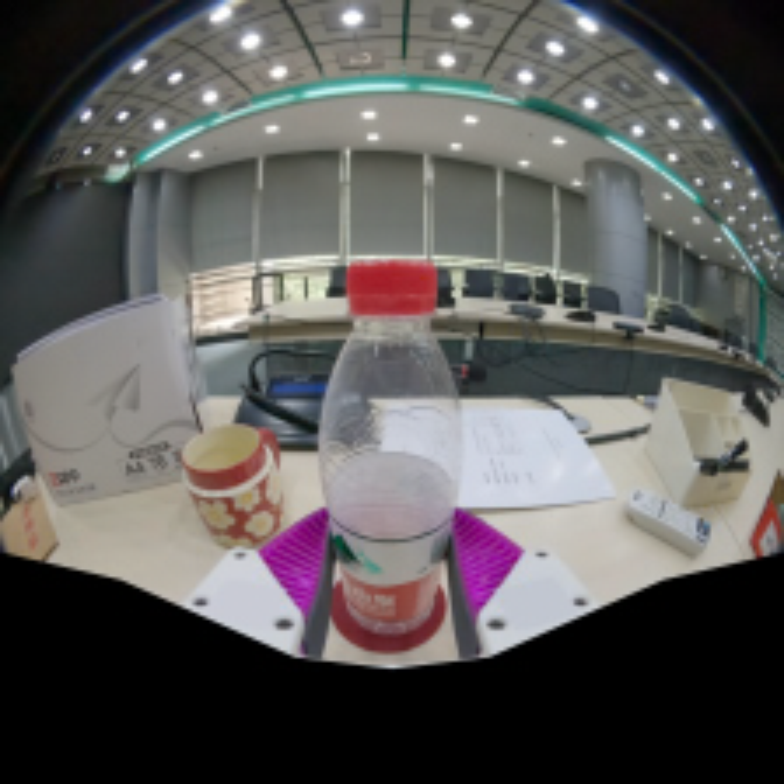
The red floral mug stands 9.0 cm high.
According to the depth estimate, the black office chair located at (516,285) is 450.4 cm from the camera.
